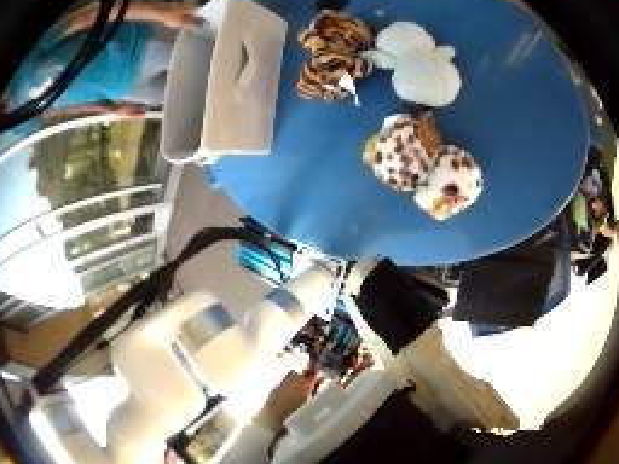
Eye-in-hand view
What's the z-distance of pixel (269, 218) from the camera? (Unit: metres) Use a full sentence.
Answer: Looking through the camera, pixel (269, 218) is about 0.437 m away.
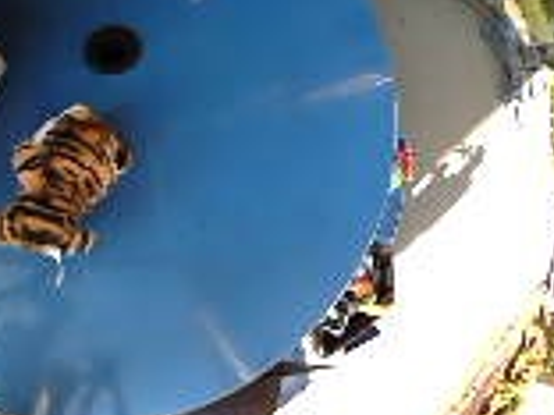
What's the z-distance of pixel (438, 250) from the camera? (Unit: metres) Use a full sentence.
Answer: Looking through the camera, pixel (438, 250) is about 2.216 m away.
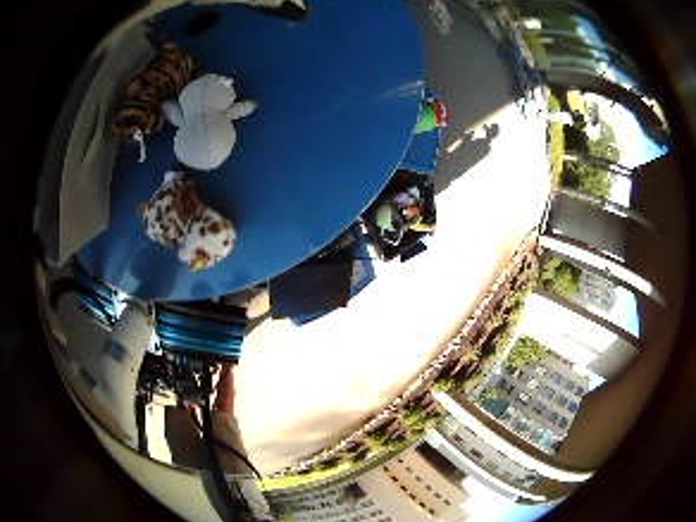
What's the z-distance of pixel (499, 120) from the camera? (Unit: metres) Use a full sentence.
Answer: Looking through the camera, pixel (499, 120) is about 1.727 m away.
